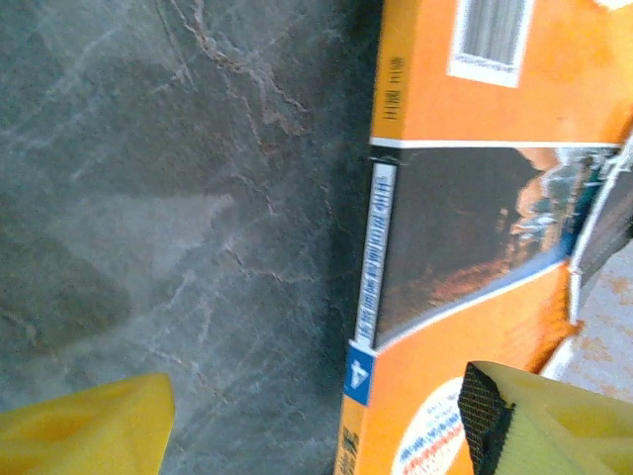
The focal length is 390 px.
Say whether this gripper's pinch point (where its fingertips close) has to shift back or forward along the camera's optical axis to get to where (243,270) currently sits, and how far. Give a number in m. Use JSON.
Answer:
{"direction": "forward", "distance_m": 0.020}

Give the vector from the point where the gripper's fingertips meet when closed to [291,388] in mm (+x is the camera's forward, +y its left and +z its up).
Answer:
(71, 10, -29)

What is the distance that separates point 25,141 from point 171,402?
2.49 inches

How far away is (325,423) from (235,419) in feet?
0.237

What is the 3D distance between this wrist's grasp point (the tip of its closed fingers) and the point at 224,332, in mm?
41

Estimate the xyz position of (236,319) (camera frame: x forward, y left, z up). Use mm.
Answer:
(122, 24, -25)

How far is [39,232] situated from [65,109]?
0.025 m

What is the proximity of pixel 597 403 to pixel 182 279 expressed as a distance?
0.093 m

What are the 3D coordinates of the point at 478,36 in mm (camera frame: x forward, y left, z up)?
(93, -40, 49)

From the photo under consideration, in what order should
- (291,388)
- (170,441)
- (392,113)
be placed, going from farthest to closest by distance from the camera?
(291,388) → (170,441) → (392,113)

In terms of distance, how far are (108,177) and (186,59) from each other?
0.028 meters

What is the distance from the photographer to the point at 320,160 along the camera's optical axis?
0.363ft

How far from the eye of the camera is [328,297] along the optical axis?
0.147 metres

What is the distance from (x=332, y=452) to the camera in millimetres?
236

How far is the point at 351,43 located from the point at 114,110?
0.192 feet

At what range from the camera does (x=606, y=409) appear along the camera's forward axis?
68 millimetres

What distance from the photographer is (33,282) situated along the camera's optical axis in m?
0.079

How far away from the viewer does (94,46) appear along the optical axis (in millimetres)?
66

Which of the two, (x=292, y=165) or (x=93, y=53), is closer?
(x=93, y=53)

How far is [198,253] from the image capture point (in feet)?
0.330

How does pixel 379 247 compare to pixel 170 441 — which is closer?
pixel 379 247

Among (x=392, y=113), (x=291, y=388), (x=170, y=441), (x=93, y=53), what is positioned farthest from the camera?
(x=291, y=388)

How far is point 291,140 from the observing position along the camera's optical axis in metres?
0.101

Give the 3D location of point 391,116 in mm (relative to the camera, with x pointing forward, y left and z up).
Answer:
(89, -18, 28)

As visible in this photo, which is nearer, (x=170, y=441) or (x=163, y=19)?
(x=163, y=19)

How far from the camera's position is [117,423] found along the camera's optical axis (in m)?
0.069

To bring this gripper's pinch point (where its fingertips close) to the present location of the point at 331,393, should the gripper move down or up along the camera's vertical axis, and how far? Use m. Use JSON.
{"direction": "down", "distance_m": 0.042}
